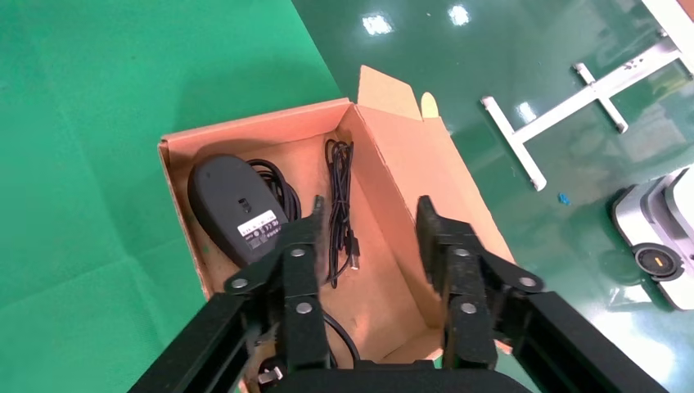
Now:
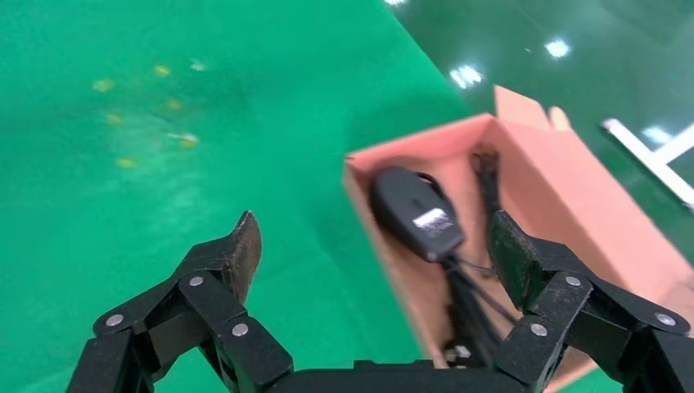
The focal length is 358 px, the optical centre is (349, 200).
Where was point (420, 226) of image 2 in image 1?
[244, 233]
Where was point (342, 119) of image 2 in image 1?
[175, 80]
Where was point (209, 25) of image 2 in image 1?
out of view
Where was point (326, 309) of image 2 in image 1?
[120, 329]
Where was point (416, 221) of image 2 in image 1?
[239, 227]
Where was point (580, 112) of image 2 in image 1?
[465, 86]
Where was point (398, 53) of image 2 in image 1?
[263, 2]
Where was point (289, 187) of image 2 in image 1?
[85, 168]
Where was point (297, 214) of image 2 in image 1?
[93, 206]
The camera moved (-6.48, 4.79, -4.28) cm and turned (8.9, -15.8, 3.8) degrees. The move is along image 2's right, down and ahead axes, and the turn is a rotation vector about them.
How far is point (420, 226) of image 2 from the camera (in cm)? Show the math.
Same point in image 1: (244, 233)
Lens distortion: small
Without the rotation = (244, 233) rotated by (-8.9, 15.8, -3.8) degrees = (348, 292)
Shift in x = 348 - 420 = -72 px
Pixels from centre = 348 - 349 = -1 px
Depth = (focal length * move right - pixels from centre * move ahead) / shift = (358 * (-6.48) - (-1) * (-4.28)) / (-72) = (-2319.84 - 4.28) / (-72) = -2324.12 / (-72) = 32.3 cm
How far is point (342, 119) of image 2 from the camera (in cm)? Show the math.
Same point in image 1: (175, 80)
Lens distortion: small
Without the rotation = (175, 80) rotated by (-8.9, 15.8, -3.8) degrees = (284, 154)
Shift in x = 284 - 342 = -58 px
Pixels from centre = 284 - 349 = -65 px
Depth = (focal length * move right - pixels from centre * move ahead) / shift = (358 * (-6.48) - (-65) * (-4.28)) / (-58) = (-2319.84 - 278.2) / (-58) = -2598.04 / (-58) = 44.8 cm
